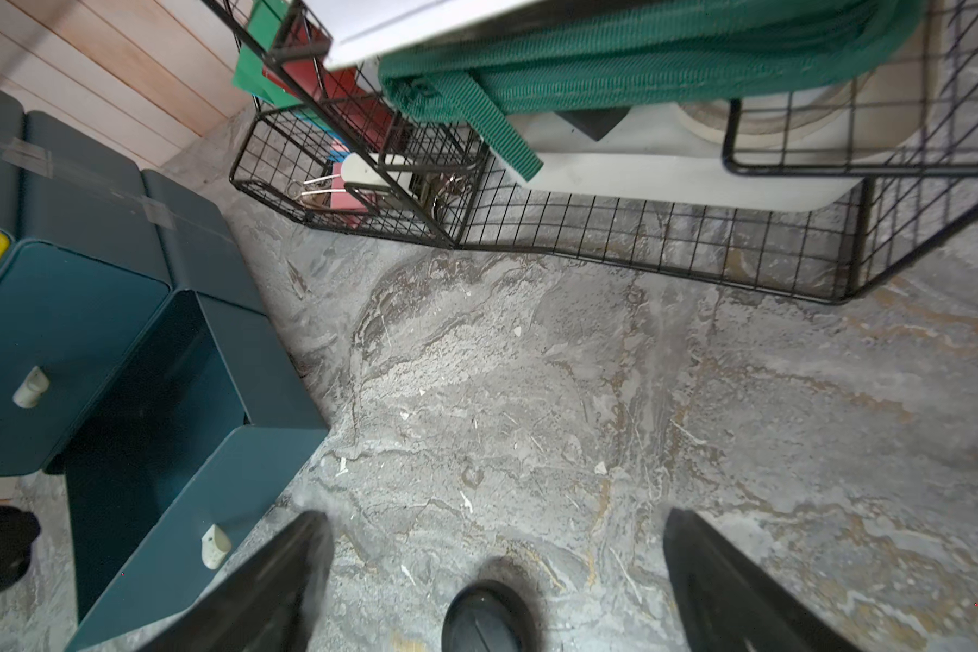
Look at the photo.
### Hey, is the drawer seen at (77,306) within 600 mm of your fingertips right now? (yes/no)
yes

